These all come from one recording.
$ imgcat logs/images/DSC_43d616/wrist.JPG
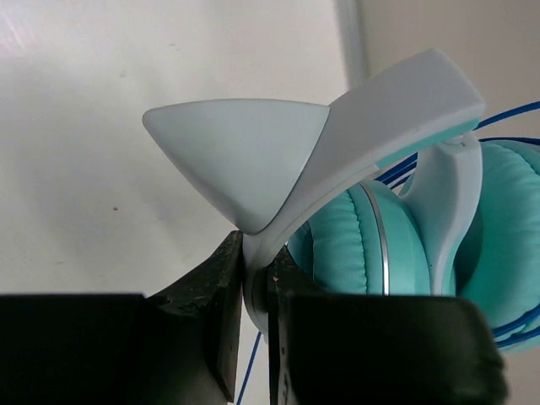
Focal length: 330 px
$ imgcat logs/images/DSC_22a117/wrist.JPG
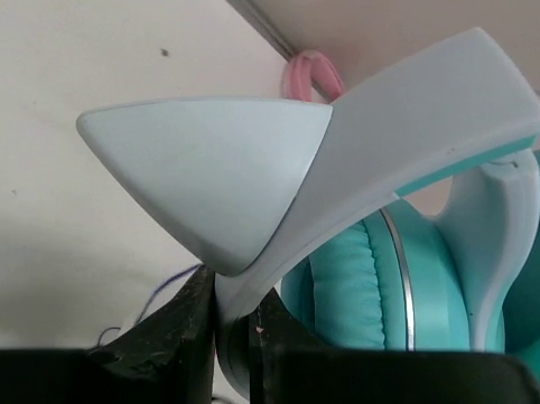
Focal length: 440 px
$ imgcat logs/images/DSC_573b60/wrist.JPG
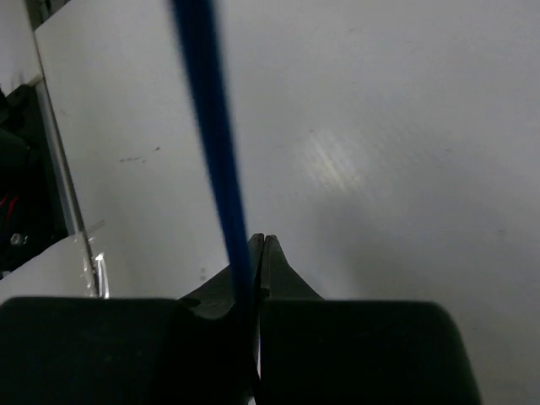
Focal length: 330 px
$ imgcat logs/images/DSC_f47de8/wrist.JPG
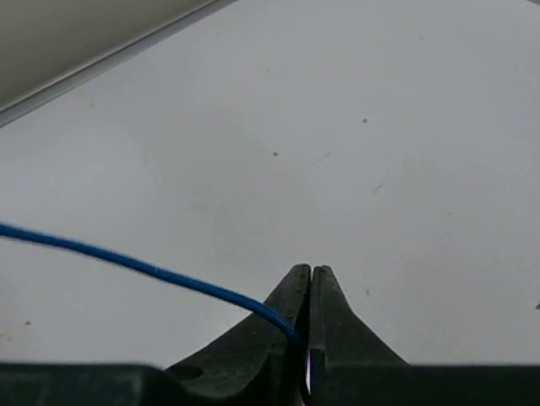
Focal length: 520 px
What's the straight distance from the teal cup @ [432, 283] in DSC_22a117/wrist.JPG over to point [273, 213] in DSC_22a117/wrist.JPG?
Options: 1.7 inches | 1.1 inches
1.7 inches
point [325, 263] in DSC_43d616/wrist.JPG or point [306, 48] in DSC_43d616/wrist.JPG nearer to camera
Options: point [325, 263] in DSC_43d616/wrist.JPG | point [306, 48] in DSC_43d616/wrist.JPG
point [325, 263] in DSC_43d616/wrist.JPG
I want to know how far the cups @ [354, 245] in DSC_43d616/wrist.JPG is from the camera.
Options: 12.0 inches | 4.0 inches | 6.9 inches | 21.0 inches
4.0 inches
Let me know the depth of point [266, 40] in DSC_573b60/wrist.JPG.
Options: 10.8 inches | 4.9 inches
10.8 inches
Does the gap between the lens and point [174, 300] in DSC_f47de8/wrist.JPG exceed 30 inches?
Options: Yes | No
No
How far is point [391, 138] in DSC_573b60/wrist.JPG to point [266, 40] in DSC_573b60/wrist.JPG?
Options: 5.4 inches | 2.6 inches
5.4 inches
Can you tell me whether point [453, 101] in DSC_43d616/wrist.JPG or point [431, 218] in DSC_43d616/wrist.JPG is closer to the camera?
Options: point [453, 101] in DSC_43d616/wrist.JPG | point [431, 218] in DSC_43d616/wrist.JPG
point [453, 101] in DSC_43d616/wrist.JPG
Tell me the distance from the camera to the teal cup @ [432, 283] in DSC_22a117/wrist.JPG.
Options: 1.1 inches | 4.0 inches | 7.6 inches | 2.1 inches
4.0 inches
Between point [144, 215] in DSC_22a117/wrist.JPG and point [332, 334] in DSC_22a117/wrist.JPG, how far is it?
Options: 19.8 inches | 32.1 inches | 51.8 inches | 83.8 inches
19.8 inches
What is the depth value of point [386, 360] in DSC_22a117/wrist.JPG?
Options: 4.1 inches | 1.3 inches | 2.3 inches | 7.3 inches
1.3 inches
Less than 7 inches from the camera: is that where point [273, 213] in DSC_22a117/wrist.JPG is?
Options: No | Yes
Yes
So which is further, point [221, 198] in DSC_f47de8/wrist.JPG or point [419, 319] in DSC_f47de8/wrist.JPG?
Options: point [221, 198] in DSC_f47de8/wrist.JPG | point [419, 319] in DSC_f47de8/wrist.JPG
point [221, 198] in DSC_f47de8/wrist.JPG
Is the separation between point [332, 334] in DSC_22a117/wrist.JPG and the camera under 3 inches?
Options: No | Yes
No
